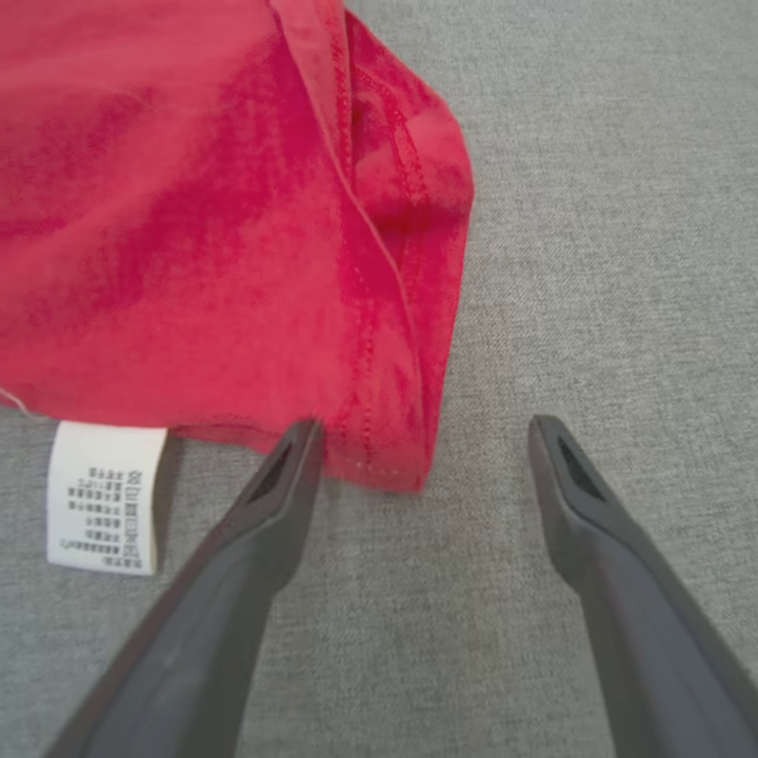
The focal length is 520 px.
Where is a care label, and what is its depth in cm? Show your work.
Location: (103, 494)
Endpoints: (101, 572), (113, 427)
Apparent size = √((113 − 101)² + (572 − 427)²) = 145 px
Real size ≈ 3.3 cm
Distance from the camera = focal length × real size / apparent size = 520 × 3.3 / 145 = 11.8 cm
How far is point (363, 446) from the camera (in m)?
0.123
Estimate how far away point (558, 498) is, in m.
0.090
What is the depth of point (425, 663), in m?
0.111
